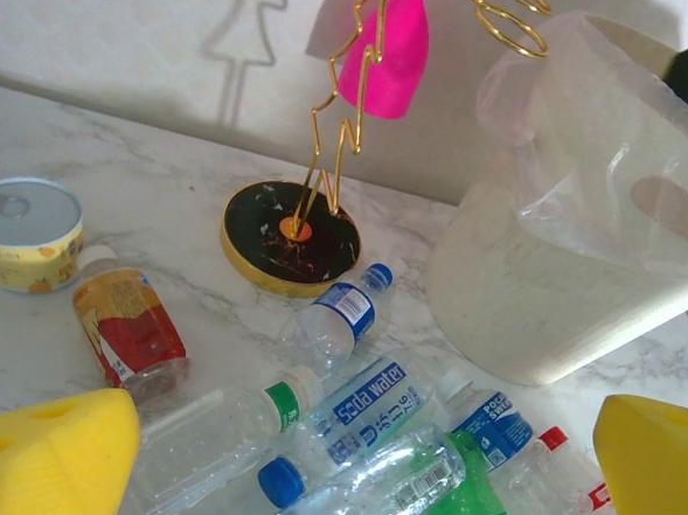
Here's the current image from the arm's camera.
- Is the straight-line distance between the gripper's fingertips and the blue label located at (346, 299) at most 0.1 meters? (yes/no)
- No.
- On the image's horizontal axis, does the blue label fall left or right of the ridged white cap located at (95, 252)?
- Right.
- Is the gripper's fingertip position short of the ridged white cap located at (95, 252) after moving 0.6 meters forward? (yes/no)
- No.
